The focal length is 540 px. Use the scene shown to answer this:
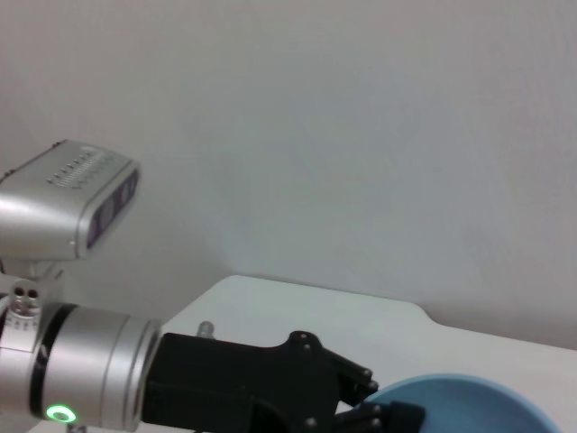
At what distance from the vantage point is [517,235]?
18.41 inches

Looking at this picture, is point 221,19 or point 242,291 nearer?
point 221,19

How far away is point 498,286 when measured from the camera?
1.677 ft

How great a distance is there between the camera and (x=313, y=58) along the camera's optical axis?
0.49 m

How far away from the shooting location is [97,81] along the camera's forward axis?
719 mm

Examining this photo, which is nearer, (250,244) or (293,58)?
(293,58)

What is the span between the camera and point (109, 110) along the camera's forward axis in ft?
2.42

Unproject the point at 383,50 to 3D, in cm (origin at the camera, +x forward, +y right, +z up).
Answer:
(44.2, 7.2, 13.5)

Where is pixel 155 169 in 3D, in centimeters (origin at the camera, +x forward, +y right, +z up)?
(75.4, -19.2, 6.7)

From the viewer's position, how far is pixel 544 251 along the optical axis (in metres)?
0.46

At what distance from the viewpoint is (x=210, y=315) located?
76.2 centimetres

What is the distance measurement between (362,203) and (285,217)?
123mm

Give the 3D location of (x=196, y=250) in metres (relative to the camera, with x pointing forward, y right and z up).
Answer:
(0.816, -0.147, -0.049)

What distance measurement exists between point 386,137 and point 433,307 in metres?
0.20

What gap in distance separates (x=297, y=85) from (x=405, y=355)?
27.9 cm

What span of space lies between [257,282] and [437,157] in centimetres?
37.7

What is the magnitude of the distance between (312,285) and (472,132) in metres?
0.33

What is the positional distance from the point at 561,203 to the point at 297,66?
25.4cm

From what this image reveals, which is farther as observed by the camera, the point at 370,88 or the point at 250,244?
the point at 250,244

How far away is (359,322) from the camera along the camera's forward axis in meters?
0.60

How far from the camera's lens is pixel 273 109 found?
559mm
